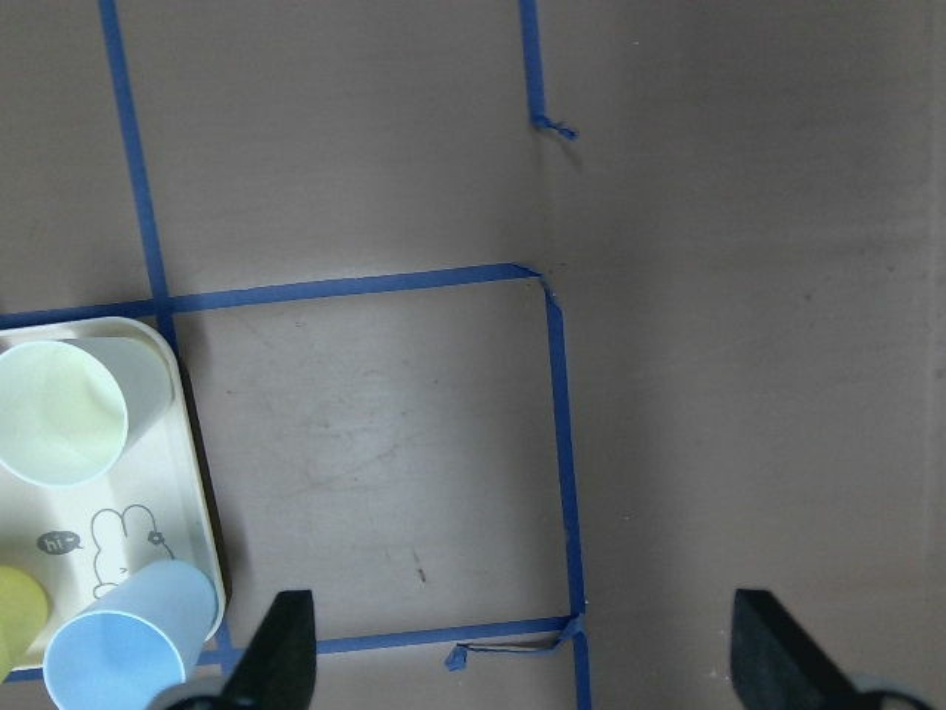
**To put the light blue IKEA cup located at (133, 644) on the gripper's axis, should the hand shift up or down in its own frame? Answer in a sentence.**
In the gripper's own frame, pointing straight at the light blue IKEA cup located at (133, 644) requires the gripper to move down.

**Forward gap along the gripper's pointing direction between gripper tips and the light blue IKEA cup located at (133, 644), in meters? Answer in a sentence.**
To be level with the light blue IKEA cup located at (133, 644), the gripper must still advance 0.256 meters.

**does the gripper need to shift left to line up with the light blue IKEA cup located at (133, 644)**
Yep

